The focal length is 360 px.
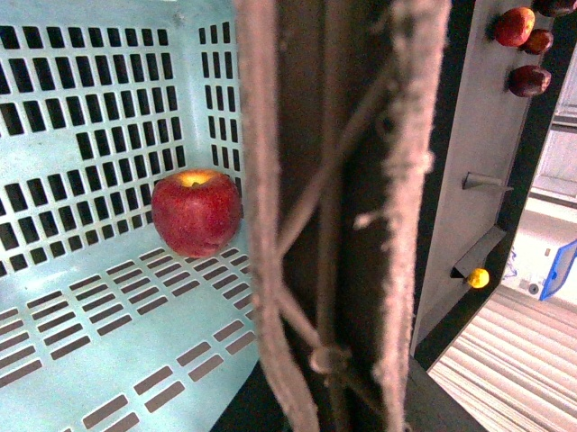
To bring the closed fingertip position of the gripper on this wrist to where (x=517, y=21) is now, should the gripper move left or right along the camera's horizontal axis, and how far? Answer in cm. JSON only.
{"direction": "right", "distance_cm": 49.2}

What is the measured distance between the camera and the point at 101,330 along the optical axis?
0.253 m

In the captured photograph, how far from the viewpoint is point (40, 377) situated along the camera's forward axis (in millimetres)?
224

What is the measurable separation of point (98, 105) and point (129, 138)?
3.4 cm

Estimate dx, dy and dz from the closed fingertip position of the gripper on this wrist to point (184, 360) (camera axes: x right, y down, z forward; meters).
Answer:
(-0.079, 0.073, 0.140)

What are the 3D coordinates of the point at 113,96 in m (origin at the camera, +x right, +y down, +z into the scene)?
(-0.138, -0.098, 0.283)

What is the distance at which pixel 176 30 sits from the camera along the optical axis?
295mm

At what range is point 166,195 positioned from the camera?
0.310 metres

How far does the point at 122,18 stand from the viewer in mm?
269

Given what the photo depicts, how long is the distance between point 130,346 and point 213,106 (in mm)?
206

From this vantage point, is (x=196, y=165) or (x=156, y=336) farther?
(x=196, y=165)

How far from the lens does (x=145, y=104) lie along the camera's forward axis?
0.991 feet

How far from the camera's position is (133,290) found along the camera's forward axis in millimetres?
285

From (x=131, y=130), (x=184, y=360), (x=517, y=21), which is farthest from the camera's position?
(x=517, y=21)

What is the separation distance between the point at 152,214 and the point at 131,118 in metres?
0.085

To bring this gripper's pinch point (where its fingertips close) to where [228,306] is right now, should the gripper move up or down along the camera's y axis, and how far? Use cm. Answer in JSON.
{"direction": "down", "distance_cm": 4.5}

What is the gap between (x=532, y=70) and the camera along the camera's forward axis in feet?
3.097

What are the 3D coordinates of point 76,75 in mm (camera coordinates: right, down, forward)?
(-155, -107, 261)

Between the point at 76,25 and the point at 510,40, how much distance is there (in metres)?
0.892

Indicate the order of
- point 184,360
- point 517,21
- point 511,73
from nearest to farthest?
point 184,360 < point 517,21 < point 511,73

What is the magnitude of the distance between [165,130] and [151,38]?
0.074 metres

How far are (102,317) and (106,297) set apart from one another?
0.020 meters

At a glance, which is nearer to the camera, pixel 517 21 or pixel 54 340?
pixel 54 340

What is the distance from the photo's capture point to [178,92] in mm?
315

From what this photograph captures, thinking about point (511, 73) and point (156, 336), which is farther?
point (511, 73)

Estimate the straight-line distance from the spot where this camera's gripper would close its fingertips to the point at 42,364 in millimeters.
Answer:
224

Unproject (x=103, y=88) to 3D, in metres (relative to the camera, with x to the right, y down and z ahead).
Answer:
(-0.143, -0.102, 0.276)
